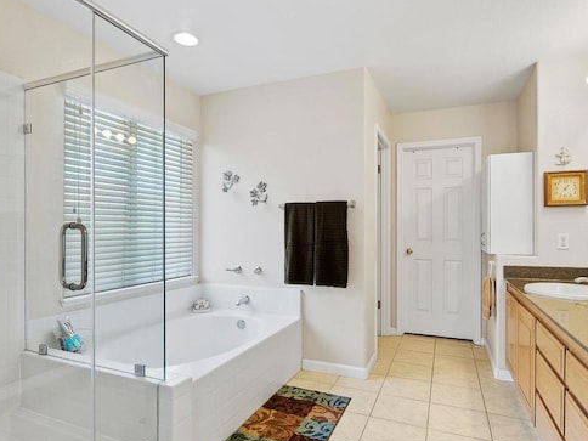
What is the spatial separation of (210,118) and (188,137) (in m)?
0.30

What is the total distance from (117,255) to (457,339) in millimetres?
3433

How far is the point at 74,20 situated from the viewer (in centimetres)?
219

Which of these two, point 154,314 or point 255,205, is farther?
point 255,205

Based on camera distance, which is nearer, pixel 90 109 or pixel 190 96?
pixel 90 109

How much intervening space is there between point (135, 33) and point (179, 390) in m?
1.77

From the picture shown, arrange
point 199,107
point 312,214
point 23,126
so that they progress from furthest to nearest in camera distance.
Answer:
1. point 199,107
2. point 312,214
3. point 23,126

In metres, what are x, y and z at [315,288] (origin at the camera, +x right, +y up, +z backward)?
(0.18, -0.58, -2.95)

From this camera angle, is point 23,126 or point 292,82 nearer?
point 23,126

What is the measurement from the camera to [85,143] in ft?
7.05

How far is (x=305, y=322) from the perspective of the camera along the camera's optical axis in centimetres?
298

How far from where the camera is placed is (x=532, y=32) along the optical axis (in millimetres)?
2280

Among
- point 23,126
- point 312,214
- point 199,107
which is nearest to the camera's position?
point 23,126

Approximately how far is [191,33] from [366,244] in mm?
1985

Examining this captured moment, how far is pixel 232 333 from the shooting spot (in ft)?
9.66

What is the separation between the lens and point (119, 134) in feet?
7.76

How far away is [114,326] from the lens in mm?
2140

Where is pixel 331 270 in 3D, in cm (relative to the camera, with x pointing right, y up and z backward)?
(30, -40, -282)

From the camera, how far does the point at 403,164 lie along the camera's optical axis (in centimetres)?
394

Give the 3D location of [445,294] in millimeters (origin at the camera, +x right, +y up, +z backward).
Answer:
(1652, -812, -3798)

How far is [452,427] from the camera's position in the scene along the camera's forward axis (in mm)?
2106

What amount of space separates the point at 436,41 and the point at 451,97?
1.16 m

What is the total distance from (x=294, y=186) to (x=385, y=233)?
1.37m
